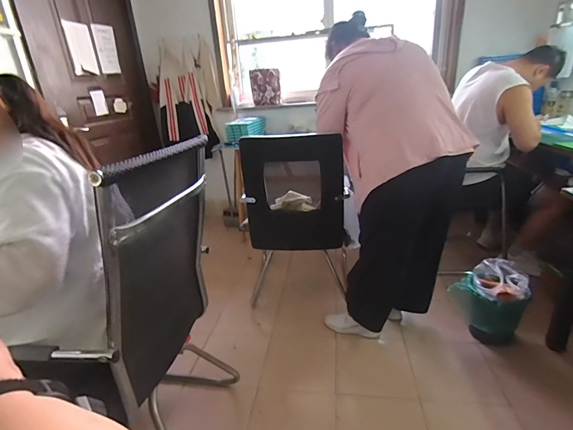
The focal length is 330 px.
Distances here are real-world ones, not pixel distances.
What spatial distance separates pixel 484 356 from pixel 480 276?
33.2cm

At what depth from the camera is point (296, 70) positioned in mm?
2261

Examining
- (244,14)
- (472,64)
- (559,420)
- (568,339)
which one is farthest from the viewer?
(472,64)

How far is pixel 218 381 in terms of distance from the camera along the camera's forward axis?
4.360ft

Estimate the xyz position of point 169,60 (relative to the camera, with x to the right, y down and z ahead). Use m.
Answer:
(-0.839, -1.108, 2.358)

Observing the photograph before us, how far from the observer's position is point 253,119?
2325mm

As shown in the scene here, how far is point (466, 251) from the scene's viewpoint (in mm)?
1695

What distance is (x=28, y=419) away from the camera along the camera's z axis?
0.248 m

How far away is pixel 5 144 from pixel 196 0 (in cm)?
186.8

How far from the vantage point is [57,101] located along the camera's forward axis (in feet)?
5.758

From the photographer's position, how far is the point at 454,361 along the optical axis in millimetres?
1280

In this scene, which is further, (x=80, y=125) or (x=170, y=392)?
(x=80, y=125)

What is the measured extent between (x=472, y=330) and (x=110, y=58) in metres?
2.554

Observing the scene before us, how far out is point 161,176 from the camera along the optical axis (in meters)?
1.750

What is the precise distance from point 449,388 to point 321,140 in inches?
41.35

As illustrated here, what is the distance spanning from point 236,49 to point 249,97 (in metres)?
0.358

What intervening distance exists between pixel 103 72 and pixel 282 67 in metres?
1.145

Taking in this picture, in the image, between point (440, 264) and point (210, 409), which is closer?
point (210, 409)

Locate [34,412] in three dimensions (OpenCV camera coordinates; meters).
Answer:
(-0.194, 0.152, 0.253)

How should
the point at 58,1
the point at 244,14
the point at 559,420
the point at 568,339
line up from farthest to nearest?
the point at 244,14 > the point at 58,1 > the point at 568,339 > the point at 559,420

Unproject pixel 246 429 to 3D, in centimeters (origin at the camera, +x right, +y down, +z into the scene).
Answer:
(-15.2, 80.2, 123.1)

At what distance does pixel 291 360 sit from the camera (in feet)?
4.731

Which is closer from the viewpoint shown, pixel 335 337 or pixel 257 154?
pixel 257 154
